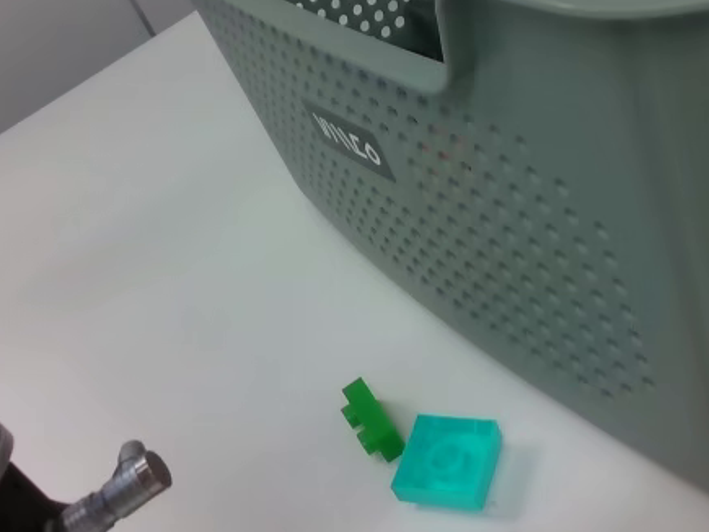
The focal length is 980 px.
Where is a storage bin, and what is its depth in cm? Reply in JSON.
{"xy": [633, 188], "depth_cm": 22.2}
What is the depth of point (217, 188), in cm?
55.6
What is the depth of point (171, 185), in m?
0.575
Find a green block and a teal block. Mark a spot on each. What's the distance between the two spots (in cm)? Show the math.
Green block: pixel (378, 438), depth ≈ 36.7 cm
Teal block: pixel (447, 465), depth ≈ 35.0 cm
Gap across the image ≈ 2.5 cm
Depth gap = 36.7 - 35.0 = 1.7 cm
Distance = sqrt(gap across the image^2 + depth gap^2) = sqrt(2.5^2 + 1.7^2) = 3.0 cm
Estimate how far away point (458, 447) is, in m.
0.353
